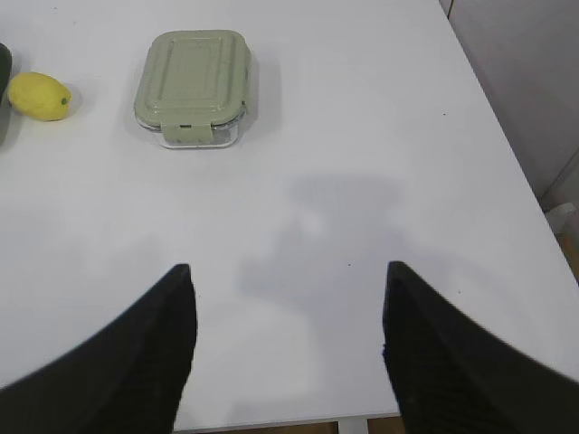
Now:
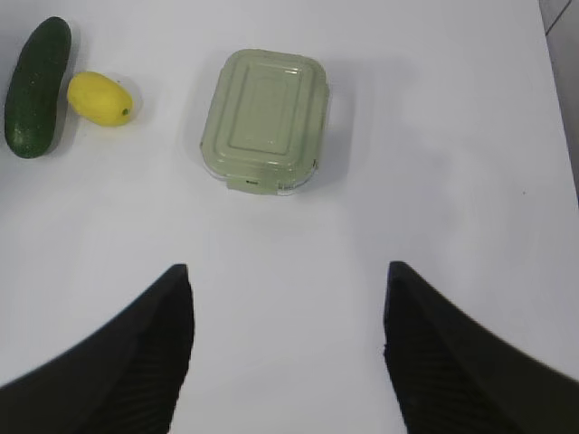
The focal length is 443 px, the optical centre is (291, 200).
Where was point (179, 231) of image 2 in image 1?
[125, 193]
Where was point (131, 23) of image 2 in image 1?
[68, 44]
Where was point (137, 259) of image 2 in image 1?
[86, 223]
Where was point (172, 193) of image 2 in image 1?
[116, 164]
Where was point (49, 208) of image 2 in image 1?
out of view
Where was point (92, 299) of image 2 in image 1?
[42, 263]
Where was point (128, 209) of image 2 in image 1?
[74, 183]
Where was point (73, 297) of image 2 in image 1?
[22, 265]
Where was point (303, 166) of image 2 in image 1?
[232, 106]
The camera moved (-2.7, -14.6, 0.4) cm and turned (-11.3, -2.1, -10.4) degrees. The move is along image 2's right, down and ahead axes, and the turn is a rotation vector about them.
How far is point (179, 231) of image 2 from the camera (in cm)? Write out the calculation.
In image 1: (125, 193)
Lens distortion: small
With the camera's turn undone = (125, 193) rotated by (11.3, 2.1, 10.4) degrees = (151, 76)
Parallax in y = 76 - 231 = -155 px
Pixels from centre = 76 - 200 = -124 px
Depth = (focal length × move down - pixels from centre × move ahead) / parallax = (443 × (-14.6) - (-124) × 0.4) / (-155) = (-6467.8 - (-49.6)) / (-155) = -6418.2 / (-155) = 41.4 cm
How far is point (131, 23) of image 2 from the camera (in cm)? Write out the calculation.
In image 1: (68, 44)
Lens distortion: small
With the camera's turn undone = (68, 44) rotated by (11.3, 2.1, 10.4) degrees = (108, -100)
Parallax in y = -100 - 23 = -123 px
Pixels from centre = -100 - 200 = -300 px
Depth = (focal length × move down - pixels from centre × move ahead) / parallax = (443 × (-14.6) - (-300) × 0.4) / (-123) = (-6467.8 - (-120)) / (-123) = -6347.8 / (-123) = 51.6 cm
